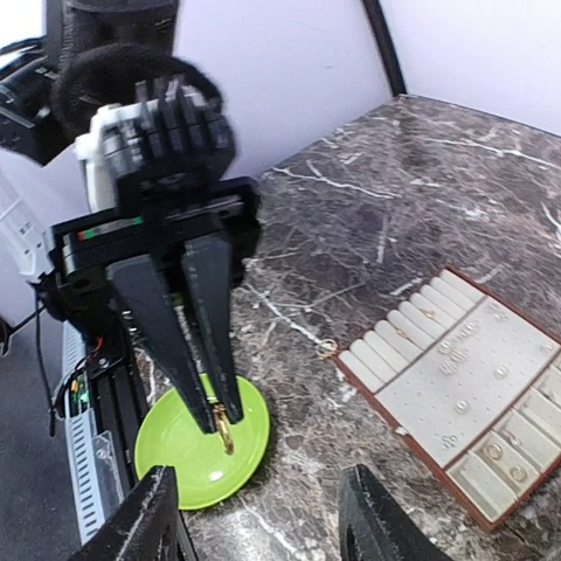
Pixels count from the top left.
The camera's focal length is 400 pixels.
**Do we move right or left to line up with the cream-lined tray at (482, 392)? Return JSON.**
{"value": "right"}

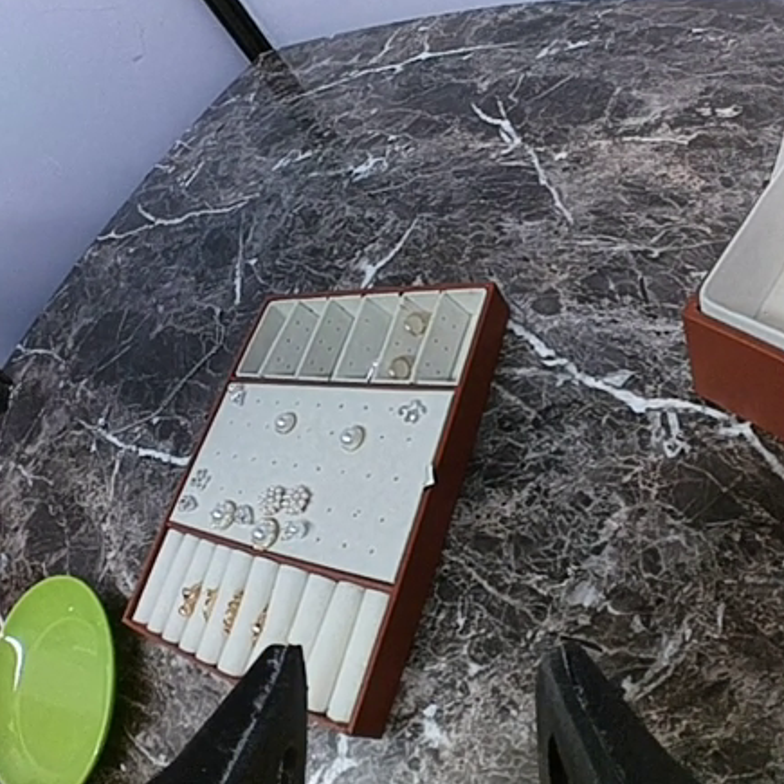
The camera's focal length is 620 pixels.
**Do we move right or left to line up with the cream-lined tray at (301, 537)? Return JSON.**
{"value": "left"}

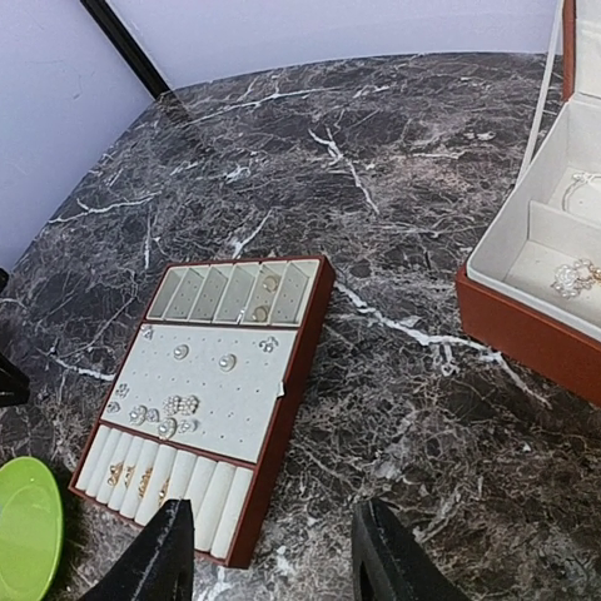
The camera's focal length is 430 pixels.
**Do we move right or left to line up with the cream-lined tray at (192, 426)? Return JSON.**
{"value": "left"}

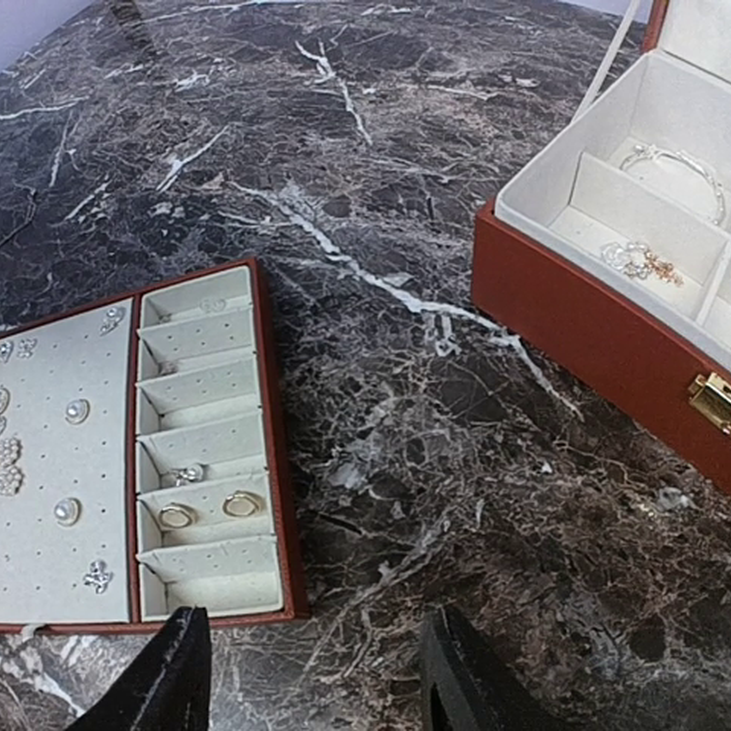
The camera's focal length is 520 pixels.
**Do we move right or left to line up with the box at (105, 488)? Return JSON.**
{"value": "left"}

